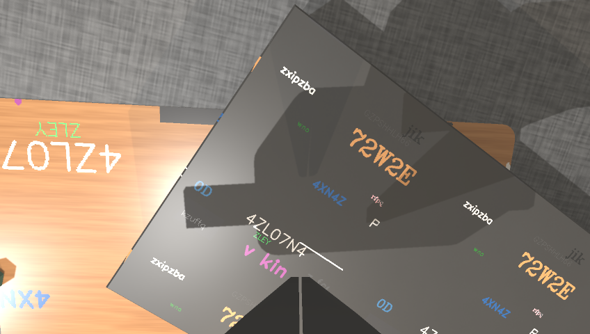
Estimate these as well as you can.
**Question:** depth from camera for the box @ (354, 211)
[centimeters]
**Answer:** Approximately 15.6cm.

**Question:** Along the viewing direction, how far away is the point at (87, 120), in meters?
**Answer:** Approximately 0.190m.

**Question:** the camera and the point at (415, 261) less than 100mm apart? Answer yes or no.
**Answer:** No.

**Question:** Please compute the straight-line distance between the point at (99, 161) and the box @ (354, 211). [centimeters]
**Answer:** Approximately 14.2cm.

